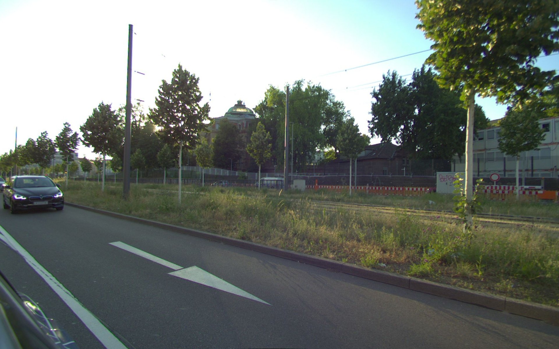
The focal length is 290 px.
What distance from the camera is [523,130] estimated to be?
15320 millimetres

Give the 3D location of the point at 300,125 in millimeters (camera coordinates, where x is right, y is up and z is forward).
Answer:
(5145, 9264, 57921)

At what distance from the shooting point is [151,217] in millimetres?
10115

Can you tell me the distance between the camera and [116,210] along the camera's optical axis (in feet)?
39.2

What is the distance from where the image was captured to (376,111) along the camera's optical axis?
37.0m

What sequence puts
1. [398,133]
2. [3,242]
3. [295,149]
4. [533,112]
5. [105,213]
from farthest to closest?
[295,149] → [398,133] → [533,112] → [105,213] → [3,242]

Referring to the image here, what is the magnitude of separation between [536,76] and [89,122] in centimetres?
2111

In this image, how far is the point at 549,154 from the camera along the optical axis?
32.0 m

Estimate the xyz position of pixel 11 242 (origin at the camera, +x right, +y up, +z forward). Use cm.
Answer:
(-618, -157, 681)

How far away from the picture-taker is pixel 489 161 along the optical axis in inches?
1498

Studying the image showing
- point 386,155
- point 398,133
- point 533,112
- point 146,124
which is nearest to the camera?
point 533,112

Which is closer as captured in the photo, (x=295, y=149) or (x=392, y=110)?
(x=392, y=110)

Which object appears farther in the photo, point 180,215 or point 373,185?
point 373,185

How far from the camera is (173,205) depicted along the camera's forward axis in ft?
39.2

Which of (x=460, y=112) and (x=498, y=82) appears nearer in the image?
(x=498, y=82)

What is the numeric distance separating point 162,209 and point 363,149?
1526 cm

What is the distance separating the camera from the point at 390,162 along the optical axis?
6277 centimetres

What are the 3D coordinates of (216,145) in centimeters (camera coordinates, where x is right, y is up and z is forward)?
(-1520, 700, 7508)

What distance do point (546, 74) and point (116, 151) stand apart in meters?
21.6

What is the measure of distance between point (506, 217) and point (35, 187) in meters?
20.6

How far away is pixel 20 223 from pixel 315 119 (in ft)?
176

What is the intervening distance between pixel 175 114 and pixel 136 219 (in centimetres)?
484

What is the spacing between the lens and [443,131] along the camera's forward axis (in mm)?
35367
